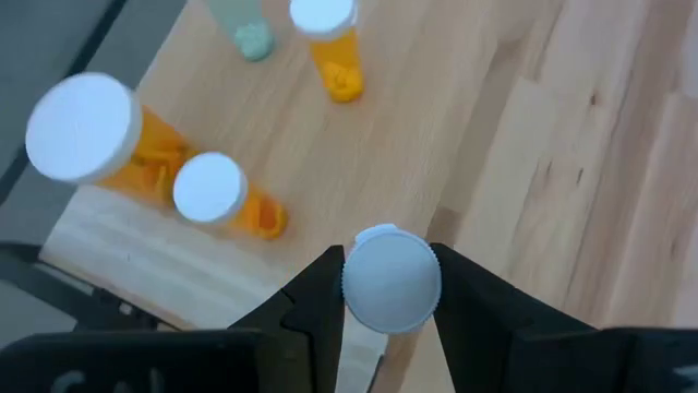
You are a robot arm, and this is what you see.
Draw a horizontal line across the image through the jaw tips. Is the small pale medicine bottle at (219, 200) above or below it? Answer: Above.
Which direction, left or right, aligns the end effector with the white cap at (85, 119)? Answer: Left.
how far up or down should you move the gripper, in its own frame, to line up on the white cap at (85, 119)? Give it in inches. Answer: Up: 1.5 inches.
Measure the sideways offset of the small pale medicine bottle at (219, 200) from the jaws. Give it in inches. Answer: Left: 2.3 inches.
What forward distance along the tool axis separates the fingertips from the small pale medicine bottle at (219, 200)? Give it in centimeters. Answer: 2.2 centimeters.
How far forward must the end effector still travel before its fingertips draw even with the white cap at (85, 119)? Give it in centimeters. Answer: 4.2 centimeters.
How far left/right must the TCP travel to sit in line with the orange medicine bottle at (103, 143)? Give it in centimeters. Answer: Left: 10.5 centimeters.
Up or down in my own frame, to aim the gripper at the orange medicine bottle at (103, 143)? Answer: Up.
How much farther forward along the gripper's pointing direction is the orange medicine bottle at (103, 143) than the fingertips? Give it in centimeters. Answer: 3.5 centimeters.
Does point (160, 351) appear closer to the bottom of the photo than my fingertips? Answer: Yes.
